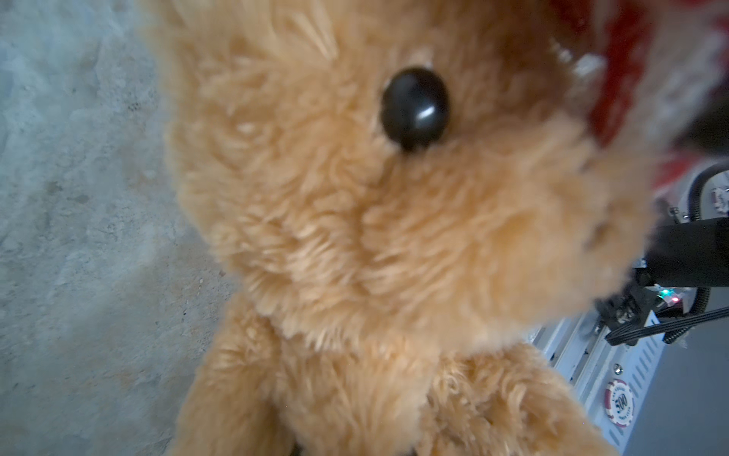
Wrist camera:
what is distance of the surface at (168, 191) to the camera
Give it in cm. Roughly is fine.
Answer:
Close to 16 cm.
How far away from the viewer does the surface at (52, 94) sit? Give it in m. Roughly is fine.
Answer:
I'd say 0.14 m.
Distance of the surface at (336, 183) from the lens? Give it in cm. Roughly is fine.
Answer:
Around 5 cm.
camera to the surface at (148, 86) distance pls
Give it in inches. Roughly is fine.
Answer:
6 in.
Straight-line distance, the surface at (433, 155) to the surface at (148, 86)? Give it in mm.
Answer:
Best guess: 197 mm.
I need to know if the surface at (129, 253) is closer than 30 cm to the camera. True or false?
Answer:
True.
